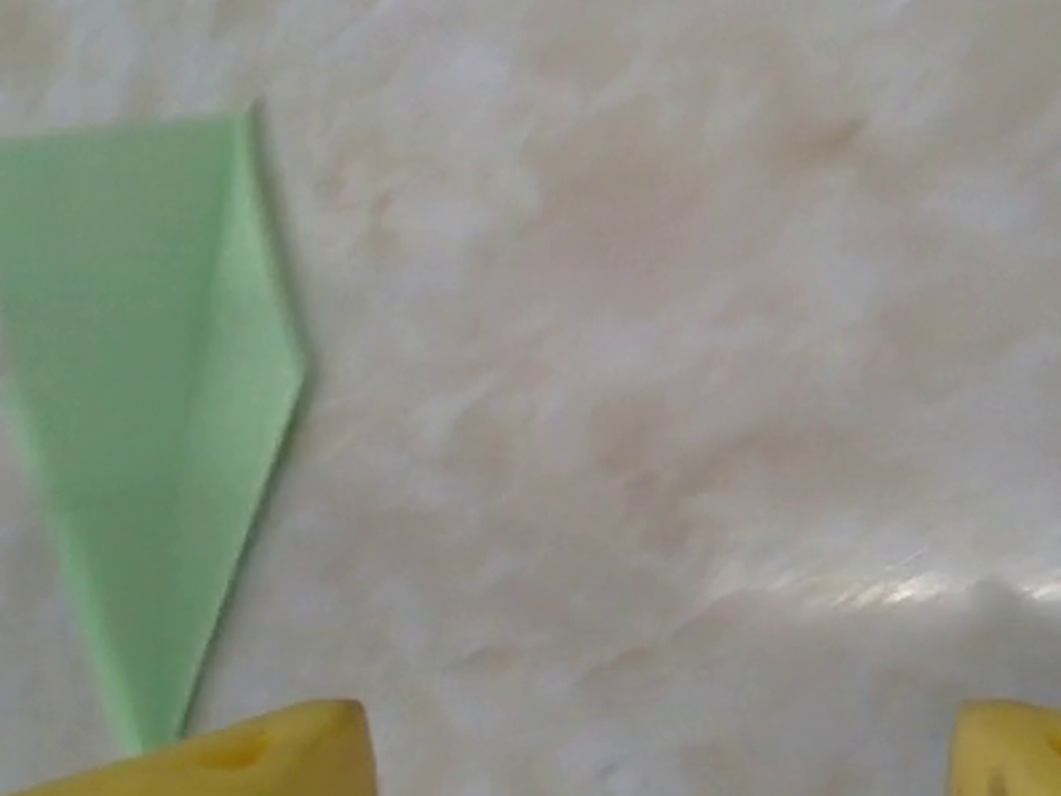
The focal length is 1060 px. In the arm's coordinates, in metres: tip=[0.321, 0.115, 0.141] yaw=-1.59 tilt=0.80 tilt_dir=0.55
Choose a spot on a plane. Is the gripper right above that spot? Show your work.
Plane: at (148, 385)
Spot straight below the gripper: (979, 647)
Offset right in the picture ≈ -0.251 m
Offset up in the picture ≈ 0.071 m
Picture right, in the arm's axes = (cos(yaw), sin(yaw)) = (cos(-1.59), sin(-1.59)) = (-0.019, -1.000)
Picture up, in the arm's axes = (-sin(yaw), cos(yaw)) = (1.000, -0.019)
Move = offset right * picture right + offset up * picture up = -0.251 * (-0.019, -1.000) + 0.071 * (1.000, -0.019) = (0.076, 0.250) m
Goal = tip + move = (0.321, 0.115) + (0.076, 0.250) = (0.397, 0.365) m
Distance to move = sqrt(0.076^2 + 0.250^2) = 0.261 m
Lined up (within 0.02 m)? 0.261 >= 0.02, so no
